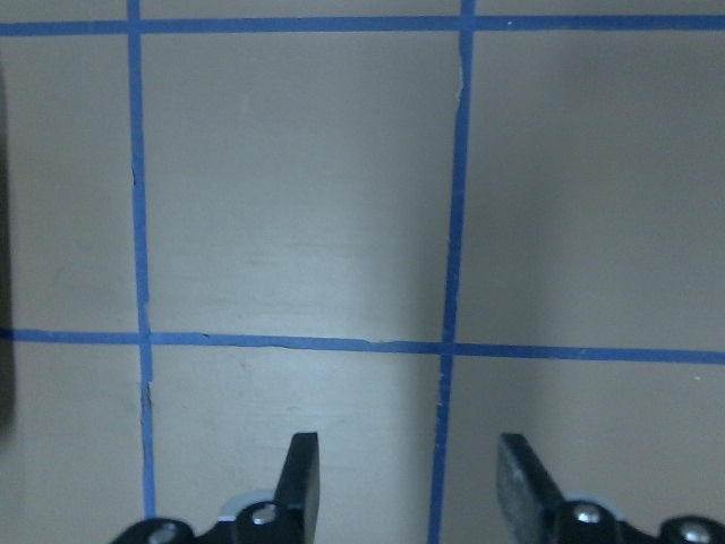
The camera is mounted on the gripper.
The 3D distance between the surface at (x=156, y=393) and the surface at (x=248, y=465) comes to 3.9 inches.
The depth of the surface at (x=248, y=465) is 17.8 inches.
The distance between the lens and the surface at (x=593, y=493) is 17.6 inches.
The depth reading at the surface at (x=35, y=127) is 16.1 inches.
